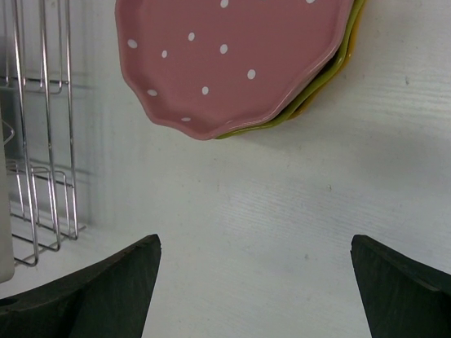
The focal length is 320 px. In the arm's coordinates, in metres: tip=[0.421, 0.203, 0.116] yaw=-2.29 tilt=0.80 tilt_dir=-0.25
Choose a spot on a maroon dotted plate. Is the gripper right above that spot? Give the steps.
Maroon dotted plate: pixel (230, 53)
Where the gripper would land: (320, 200)
Error right in the picture ≈ -0.048 m
Error up in the picture ≈ 0.106 m
Picture right, in the arm's axes = (cos(yaw), sin(yaw)) = (cos(-2.29), sin(-2.29)) = (-0.659, -0.752)
Picture up, in the arm's axes = (-sin(yaw), cos(yaw)) = (0.752, -0.659)
Move = error right × picture right + error up × picture up = -0.048 × (-0.659, -0.752) + 0.106 × (0.752, -0.659) = (0.111, -0.034) m
New position = tip + move = (0.421, 0.203) + (0.111, -0.034) = (0.532, 0.169) m
Distance to move = √(0.111² + (-0.034)²) = 0.116 m
Lined up (within 0.02 m)? 0.116 ≥ 0.02, so no
